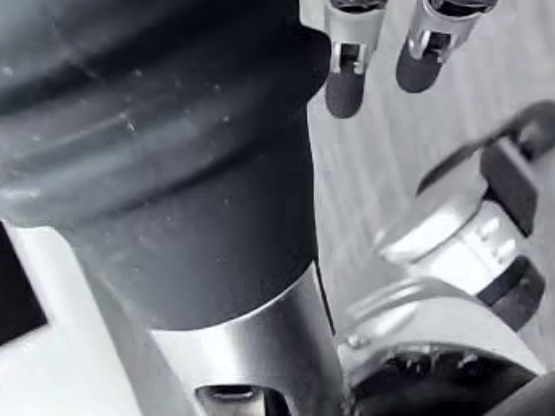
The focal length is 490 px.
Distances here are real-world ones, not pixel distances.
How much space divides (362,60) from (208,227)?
0.421 feet

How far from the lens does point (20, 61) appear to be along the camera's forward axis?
0.161 ft

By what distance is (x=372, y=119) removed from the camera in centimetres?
69.6

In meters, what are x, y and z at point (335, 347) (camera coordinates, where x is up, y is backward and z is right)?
(-0.022, -0.075, 0.009)

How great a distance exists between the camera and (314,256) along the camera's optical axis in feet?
0.232

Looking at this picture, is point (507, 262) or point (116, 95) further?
point (507, 262)

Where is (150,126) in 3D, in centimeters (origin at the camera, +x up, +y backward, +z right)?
(0.9, -5.4, -1.4)

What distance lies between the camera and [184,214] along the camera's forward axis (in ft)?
0.199

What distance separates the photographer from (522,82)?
590mm

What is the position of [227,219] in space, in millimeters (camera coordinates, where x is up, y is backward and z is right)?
(-1, -62, -6)

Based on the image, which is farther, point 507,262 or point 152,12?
point 507,262

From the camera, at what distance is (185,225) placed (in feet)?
0.201

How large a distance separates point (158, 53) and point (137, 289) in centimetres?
3.1

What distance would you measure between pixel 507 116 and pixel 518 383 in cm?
56.0

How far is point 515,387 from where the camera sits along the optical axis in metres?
0.113

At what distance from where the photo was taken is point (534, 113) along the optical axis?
0.588m

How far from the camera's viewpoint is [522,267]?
1.087 ft

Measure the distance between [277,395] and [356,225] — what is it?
2.319 feet

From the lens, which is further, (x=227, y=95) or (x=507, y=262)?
(x=507, y=262)

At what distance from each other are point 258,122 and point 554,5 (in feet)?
2.036
